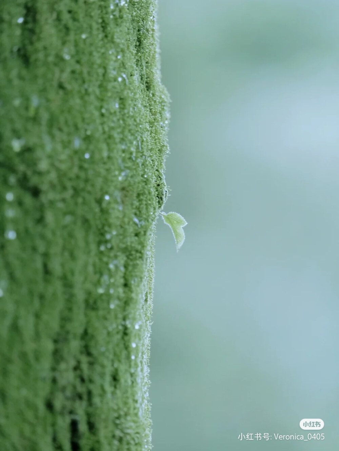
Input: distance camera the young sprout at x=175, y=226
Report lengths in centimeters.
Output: I'd estimate 22.4cm.
